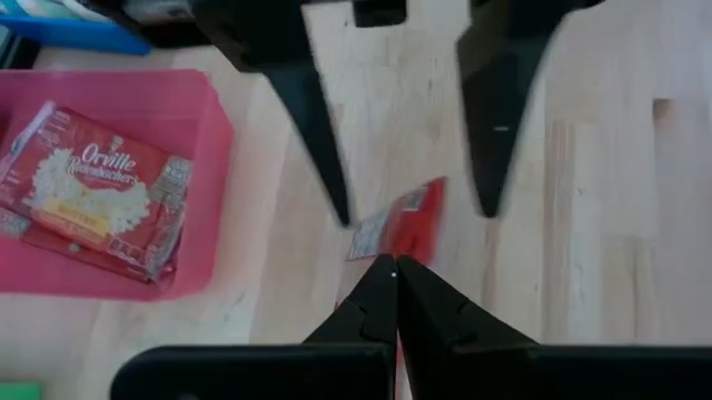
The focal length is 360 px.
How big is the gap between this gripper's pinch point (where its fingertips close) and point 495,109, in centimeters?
6.1

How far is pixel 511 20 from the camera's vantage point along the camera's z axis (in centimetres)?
10.4

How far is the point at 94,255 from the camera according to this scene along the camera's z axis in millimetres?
303

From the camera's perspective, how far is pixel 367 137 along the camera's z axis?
337 mm

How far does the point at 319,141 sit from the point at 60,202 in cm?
30.1

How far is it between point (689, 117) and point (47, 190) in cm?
55.9

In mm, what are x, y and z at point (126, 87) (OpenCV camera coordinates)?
(-193, -98, 296)

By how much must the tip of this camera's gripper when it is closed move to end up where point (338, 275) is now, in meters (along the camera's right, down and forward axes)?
(-0.027, 0.040, 0.197)

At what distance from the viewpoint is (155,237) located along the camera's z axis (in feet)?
0.961

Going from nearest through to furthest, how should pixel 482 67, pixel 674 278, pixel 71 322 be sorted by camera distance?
pixel 482 67, pixel 674 278, pixel 71 322

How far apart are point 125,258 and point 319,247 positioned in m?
0.157

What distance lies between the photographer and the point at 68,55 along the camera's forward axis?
0.386m

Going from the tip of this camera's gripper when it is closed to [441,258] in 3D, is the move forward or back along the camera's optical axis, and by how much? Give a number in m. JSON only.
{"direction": "forward", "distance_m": 0.195}

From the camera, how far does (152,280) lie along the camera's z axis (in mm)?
300

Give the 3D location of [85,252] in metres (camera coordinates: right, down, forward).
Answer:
(-0.235, 0.041, 0.306)

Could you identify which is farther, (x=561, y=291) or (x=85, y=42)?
(x=85, y=42)

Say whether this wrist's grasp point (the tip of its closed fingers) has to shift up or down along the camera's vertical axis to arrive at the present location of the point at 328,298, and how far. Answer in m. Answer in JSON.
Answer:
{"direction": "down", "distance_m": 0.059}

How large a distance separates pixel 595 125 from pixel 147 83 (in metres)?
0.390

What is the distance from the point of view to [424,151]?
330 mm

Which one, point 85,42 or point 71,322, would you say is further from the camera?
point 85,42

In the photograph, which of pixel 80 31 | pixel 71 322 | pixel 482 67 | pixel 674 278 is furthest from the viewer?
pixel 80 31

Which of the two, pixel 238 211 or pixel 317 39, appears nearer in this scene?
pixel 238 211

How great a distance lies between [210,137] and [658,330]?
38.6 cm

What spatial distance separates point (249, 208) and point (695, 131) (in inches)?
15.86

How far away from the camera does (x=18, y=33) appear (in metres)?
0.366

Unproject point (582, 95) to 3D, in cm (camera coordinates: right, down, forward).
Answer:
(20.7, -10.2, 33.2)

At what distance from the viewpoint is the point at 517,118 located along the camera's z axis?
11.3cm
